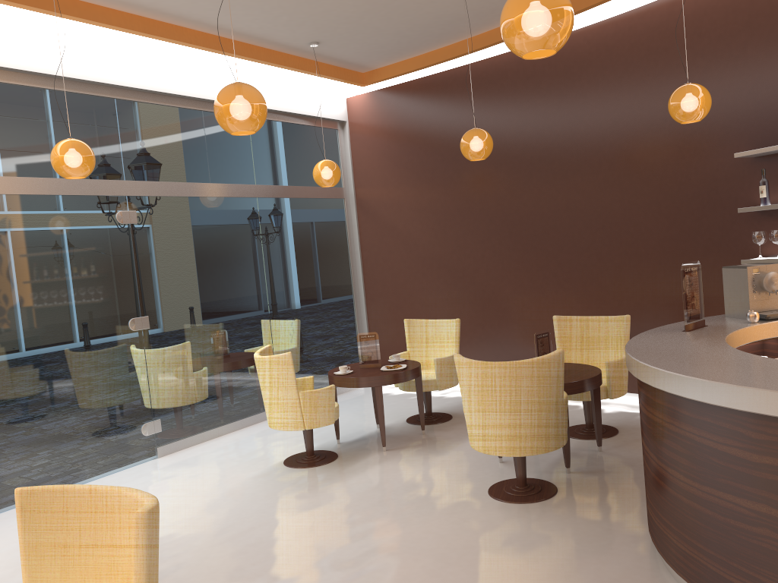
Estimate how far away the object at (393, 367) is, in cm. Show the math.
Edges: (380, 368), (406, 366)
Physical size: about 23.7 cm
Size in the image = sqrt((406 - 380)^2 + (368 - 366)^2) = 26 px
Focal length: about 670 px
Depth = focal length * physical size / size in the image = 670 * 23.7 / 26 = 610.7 cm
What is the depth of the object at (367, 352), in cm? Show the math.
Edges: (367, 332), (370, 367)
Physical size: about 33.0 cm
Size in the image = sqrt((370 - 367)^2 + (367 - 332)^2) = 35 px
Depth = focal length * physical size / size in the image = 670 * 33.0 / 35 = 631.7 cm
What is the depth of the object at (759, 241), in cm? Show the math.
Edges: (758, 230), (758, 259)
Physical size: about 22.9 cm
Size in the image = 259 - 230 = 29 px
Depth = focal length * physical size / size in the image = 670 * 22.9 / 29 = 529.1 cm
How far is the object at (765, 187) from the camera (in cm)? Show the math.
Edges: (762, 168), (765, 205)
Physical size: about 29.7 cm
Size in the image = sqrt((765 - 762)^2 + (205 - 168)^2) = 37 px
Depth = focal length * physical size / size in the image = 670 * 29.7 / 37 = 537.8 cm
